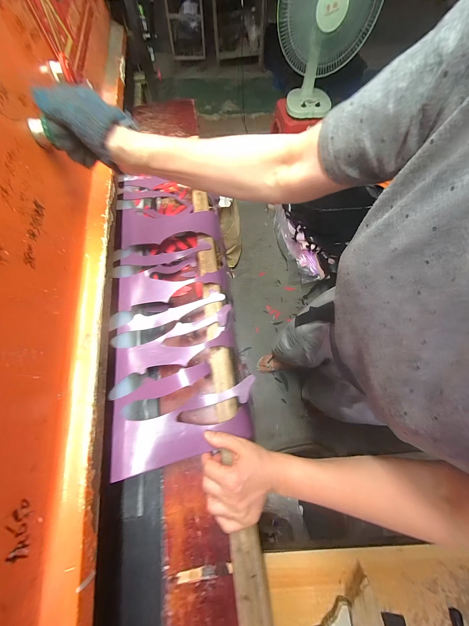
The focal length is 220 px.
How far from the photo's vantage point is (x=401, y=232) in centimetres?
18.6

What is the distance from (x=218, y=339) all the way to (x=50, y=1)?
23.64 inches

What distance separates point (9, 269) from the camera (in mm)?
216

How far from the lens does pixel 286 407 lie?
3.853 ft

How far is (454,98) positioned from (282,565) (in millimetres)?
669

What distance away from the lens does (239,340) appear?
1.328 meters

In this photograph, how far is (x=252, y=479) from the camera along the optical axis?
0.287 metres

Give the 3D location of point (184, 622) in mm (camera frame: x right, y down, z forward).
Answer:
(-61, 378, 275)

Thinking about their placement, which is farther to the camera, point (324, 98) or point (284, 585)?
point (324, 98)

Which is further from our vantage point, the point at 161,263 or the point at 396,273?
the point at 161,263

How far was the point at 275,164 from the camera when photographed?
28.5 centimetres

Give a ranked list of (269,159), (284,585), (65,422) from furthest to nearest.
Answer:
1. (284,585)
2. (269,159)
3. (65,422)

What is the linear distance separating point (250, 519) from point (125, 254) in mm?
457

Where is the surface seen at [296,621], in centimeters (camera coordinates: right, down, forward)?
(10.8, 54.0, 39.3)

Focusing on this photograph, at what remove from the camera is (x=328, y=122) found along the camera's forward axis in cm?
21.4

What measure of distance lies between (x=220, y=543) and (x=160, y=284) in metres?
0.395

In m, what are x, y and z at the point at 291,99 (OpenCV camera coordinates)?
(0.317, -1.189, 1.251)

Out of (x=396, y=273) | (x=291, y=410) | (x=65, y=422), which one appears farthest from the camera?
(x=291, y=410)

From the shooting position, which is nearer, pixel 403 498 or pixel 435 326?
pixel 435 326

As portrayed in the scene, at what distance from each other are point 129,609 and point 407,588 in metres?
0.491

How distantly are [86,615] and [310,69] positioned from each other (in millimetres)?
1822

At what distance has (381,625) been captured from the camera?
357 millimetres

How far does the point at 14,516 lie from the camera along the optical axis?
0.184m
